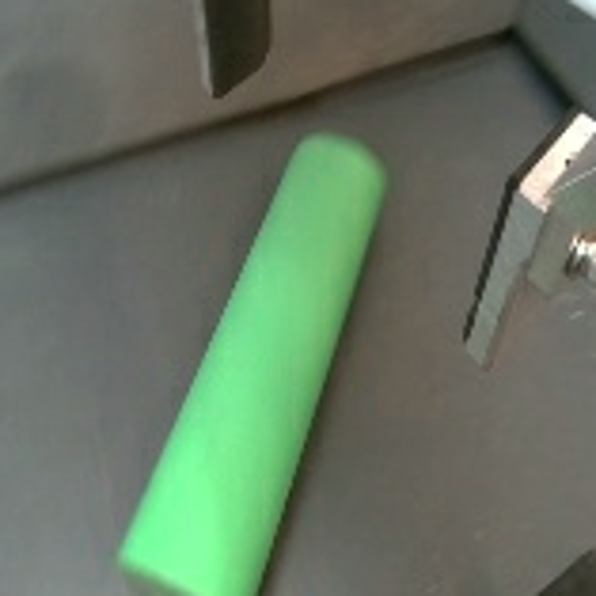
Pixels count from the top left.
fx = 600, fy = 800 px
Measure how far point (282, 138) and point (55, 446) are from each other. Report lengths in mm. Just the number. 151
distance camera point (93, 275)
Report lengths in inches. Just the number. 10.1
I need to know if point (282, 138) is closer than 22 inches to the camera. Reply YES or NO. YES
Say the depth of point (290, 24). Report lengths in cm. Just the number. 29.7
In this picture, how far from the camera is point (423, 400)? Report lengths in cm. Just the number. 22.7
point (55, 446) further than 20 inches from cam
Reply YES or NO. NO
